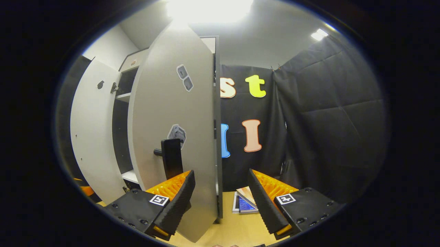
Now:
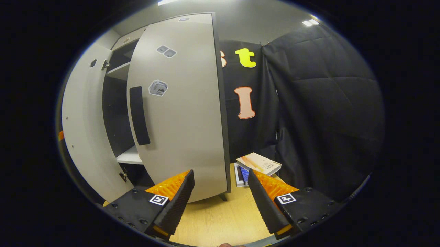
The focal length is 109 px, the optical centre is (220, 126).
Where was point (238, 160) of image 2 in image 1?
[237, 190]
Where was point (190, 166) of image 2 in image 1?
hidden
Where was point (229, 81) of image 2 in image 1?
[237, 113]
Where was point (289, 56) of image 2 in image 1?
[299, 84]
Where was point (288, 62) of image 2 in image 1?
[298, 91]
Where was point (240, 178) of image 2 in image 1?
[236, 206]
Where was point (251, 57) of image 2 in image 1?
[261, 85]
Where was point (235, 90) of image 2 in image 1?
[243, 122]
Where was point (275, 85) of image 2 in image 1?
[284, 117]
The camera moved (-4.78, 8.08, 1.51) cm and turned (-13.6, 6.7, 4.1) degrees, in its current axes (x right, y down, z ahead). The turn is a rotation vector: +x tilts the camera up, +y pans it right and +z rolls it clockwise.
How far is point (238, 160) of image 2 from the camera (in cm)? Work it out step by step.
Match in image 1: (237, 190)
Lens distortion: too large to triangulate
Depth ≈ 67.5 cm
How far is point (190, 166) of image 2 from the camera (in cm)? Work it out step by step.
Match in image 1: hidden, so can't triangulate
Depth ≈ 27.7 cm
